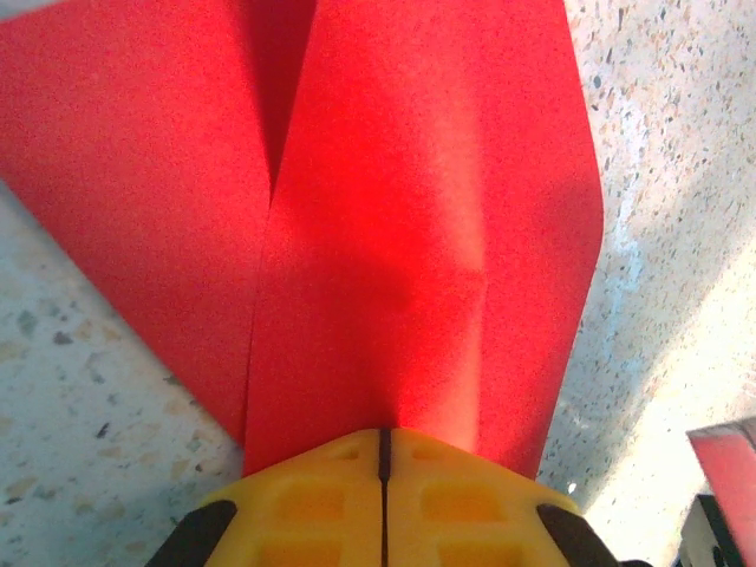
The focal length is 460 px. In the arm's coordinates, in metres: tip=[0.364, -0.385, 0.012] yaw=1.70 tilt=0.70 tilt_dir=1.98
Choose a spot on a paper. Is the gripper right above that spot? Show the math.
Paper: pixel (414, 236)
Spot straight below the gripper: (379, 448)
Offset right in the image ≈ 0.006 m
Offset up in the image ≈ 0.043 m
Image right, in the arm's axes = (cos(yaw), sin(yaw)) = (cos(1.70), sin(1.70)) = (-0.129, 0.992)
Image up, in the arm's axes = (-sin(yaw), cos(yaw)) = (-0.992, -0.129)
Move = offset right × image right + offset up × image up = 0.006 × (-0.129, 0.992) + 0.043 × (-0.992, -0.129) = (-0.043, 0.000) m
New position = tip + move = (0.364, -0.385) + (-0.043, 0.000) = (0.321, -0.385) m
Distance to move = √((-0.043)² + 0.000²) = 0.043 m
Lined up (within 0.02 m)? 0.043 ≥ 0.02, so no
